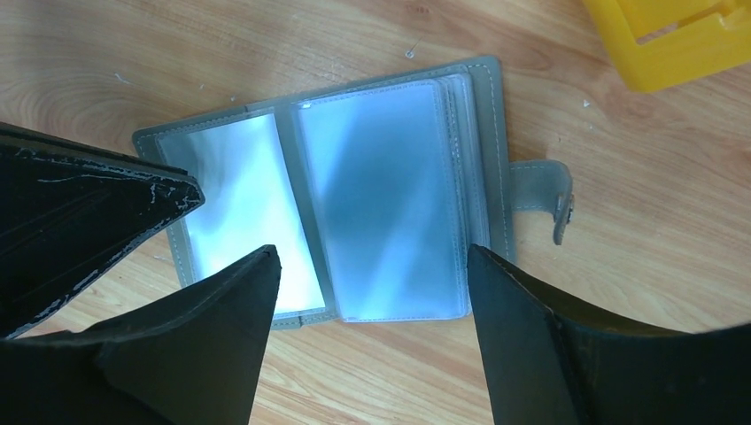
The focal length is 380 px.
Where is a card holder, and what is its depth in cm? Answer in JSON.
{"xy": [358, 174], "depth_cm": 15.0}
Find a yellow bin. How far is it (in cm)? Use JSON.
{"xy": [677, 40], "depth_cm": 9.8}
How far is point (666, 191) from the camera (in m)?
0.147
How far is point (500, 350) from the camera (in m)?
0.106
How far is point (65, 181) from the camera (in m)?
0.123
